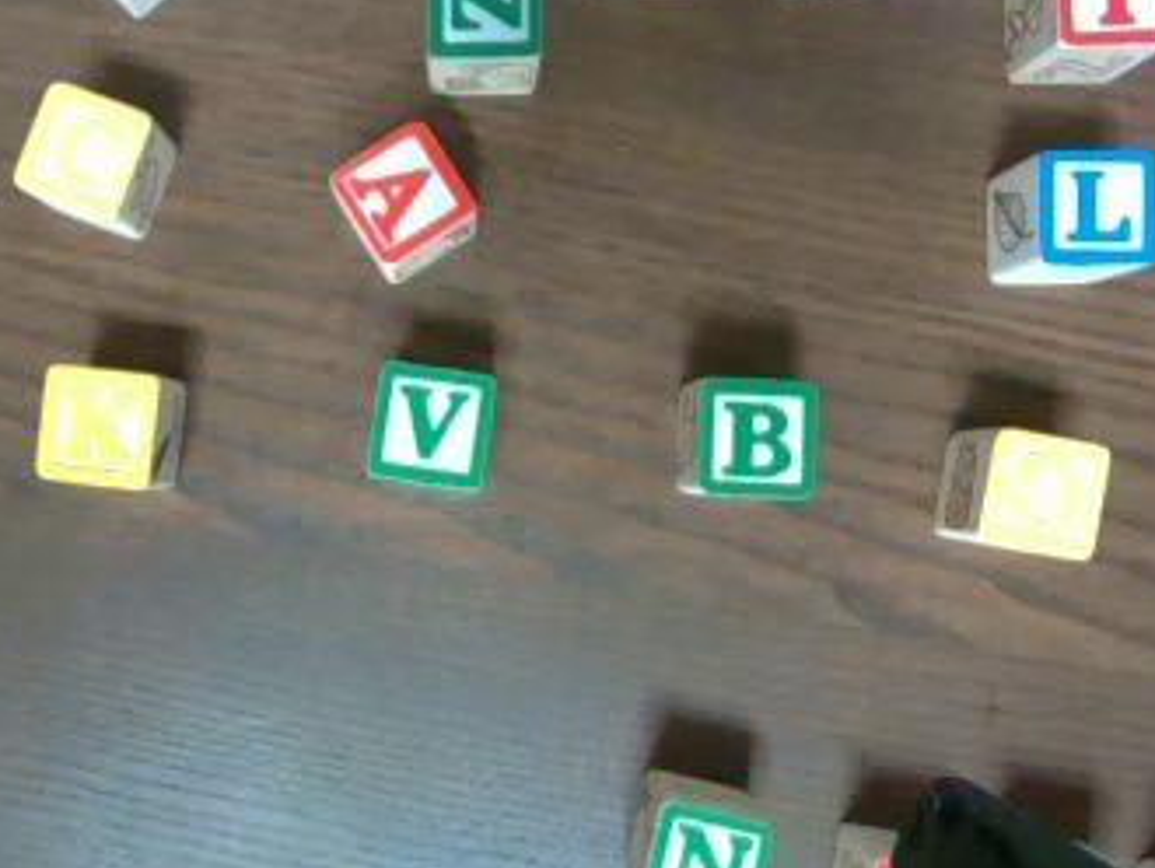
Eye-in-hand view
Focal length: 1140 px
(1) With pixel x increasing to the right, is the yellow block seen at x=82, y=148's x-coordinate minus the image centre's x positive or negative?
Solution: negative
(2) If this photo were rotated 180 degrees, would the yellow cube seen at x=1023, y=477 end up left of centre?
Solution: yes
(3) Which way would you flick the yellow cube seen at x=1023, y=477, left or right from the camera's view, to shrink its gap to the yellow block seen at x=82, y=148?
Solution: left
